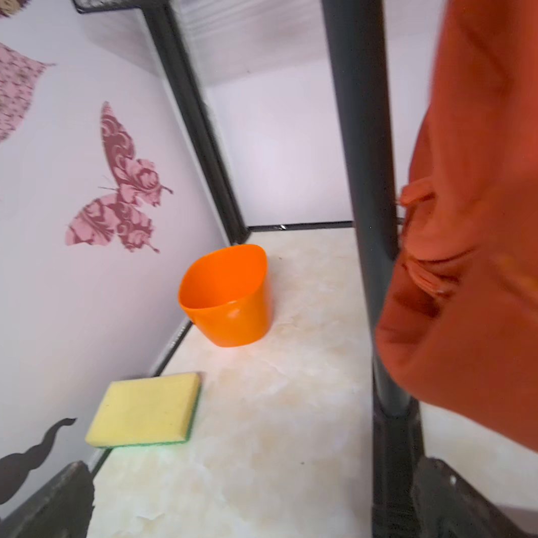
1. Quick one: is the yellow sponge under 0.042 m wide?
No
